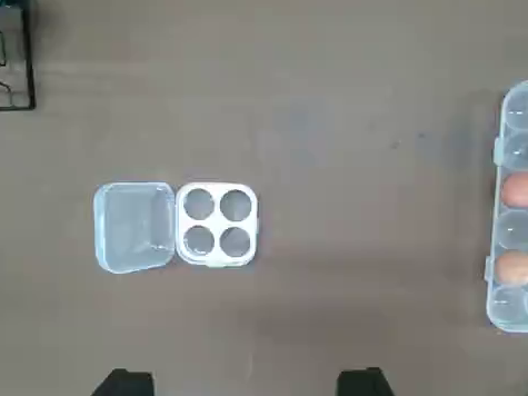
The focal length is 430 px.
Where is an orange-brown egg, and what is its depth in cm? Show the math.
Pixel: (515, 268)
Edge pixels: (515, 251), (515, 286)
Size in the image = 286 − 251 = 35 px
Real size ≈ 4.2 cm
Depth = focal length × real size / size in the image = 430 × 4.2 / 35 = 51.6 cm
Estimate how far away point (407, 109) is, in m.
0.537
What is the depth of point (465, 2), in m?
0.513
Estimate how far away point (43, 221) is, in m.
0.585
